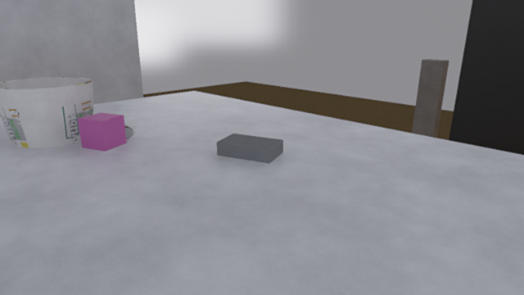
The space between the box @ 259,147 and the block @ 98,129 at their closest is 0.121 meters.
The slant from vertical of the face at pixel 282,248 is 90°.
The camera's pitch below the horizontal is 18°.
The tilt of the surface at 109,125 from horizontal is 90°.
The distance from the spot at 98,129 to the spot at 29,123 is 0.077 meters.
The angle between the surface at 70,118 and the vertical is 8°.
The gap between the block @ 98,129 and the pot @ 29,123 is 0.017 meters.
